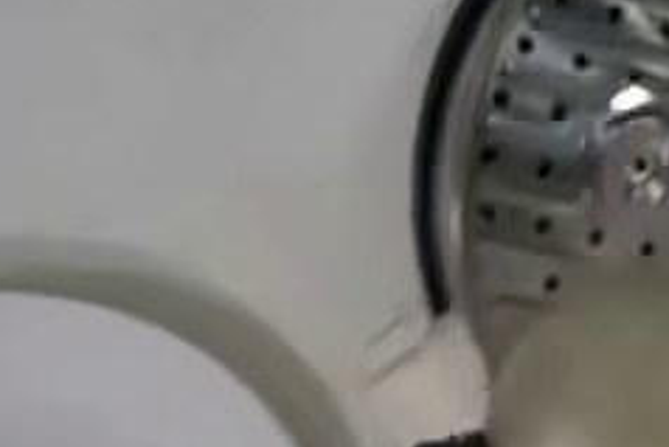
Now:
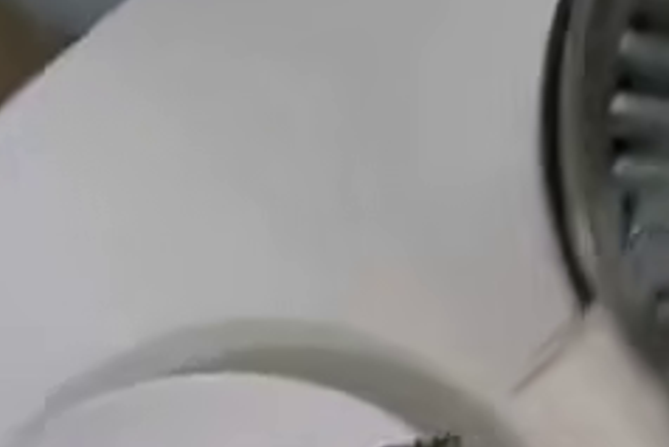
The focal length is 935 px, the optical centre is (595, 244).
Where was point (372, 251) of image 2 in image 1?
[200, 188]
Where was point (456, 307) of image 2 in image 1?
[279, 256]
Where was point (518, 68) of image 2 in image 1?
[378, 31]
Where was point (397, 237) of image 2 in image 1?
[229, 178]
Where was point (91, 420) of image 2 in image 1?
out of view
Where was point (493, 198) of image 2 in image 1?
[333, 154]
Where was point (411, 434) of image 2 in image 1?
[218, 375]
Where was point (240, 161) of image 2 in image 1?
[67, 72]
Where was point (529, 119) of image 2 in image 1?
[381, 83]
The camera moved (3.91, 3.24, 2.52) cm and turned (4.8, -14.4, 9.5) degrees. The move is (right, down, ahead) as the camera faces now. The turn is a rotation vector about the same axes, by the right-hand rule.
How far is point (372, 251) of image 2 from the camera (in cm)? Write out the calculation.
In image 1: (200, 188)
Lens distortion: small
Corrected for the turn = (200, 188) rotated by (-4.8, 14.4, -9.5) degrees = (457, 310)
Disparity in x = 457 - 372 = 85 px
Pixels from centre = 457 - 595 = -138 px
Depth = (focal length × move right - pixels from centre × move ahead) / disparity = (935 × 3.91 - (-138) × 2.52) / 85 = (3655.85 - (-347.76)) / 85 = 4003.61 / 85 = 47.1 cm
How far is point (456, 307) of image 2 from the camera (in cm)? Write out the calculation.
In image 1: (279, 256)
Lens distortion: small
Corrected for the turn = (279, 256) rotated by (-4.8, 14.4, -9.5) degrees = (535, 363)
Disparity in x = 535 - 456 = 79 px
Pixels from centre = 535 - 595 = -60 px
Depth = (focal length × move right - pixels from centre × move ahead) / disparity = (935 × 3.91 - (-60) × 2.52) / 79 = (3655.85 - (-151.2)) / 79 = 3807.05 / 79 = 48.2 cm
